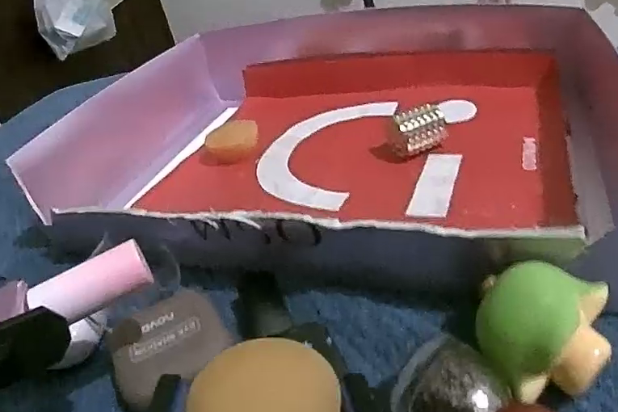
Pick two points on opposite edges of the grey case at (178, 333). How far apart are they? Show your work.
True size ≈ 4.8 cm
Endpoints: (115, 378), (214, 308)
Apparent size = sqrt((214 - 115)^2 + (378 - 308)^2) = 121 px
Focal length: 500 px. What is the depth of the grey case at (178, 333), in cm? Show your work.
Distance = focal length * true size / apparent size = 500 * 4.8 / 121 = 19.8 cm
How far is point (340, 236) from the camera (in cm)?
18.3
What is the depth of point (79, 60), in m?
1.16
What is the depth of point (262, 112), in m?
0.39
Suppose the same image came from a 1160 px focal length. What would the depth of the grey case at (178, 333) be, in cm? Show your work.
Distance = focal length * true size / apparent size = 1160 * 4.8 / 121 = 46.0 cm
